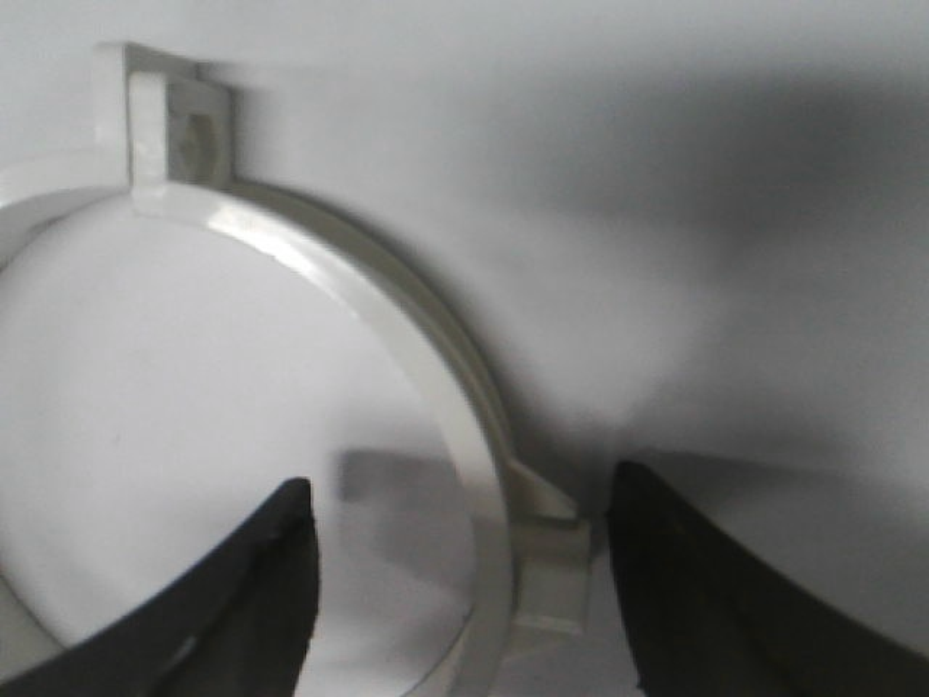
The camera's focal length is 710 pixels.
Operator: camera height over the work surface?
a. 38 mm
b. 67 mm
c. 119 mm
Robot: c. 119 mm
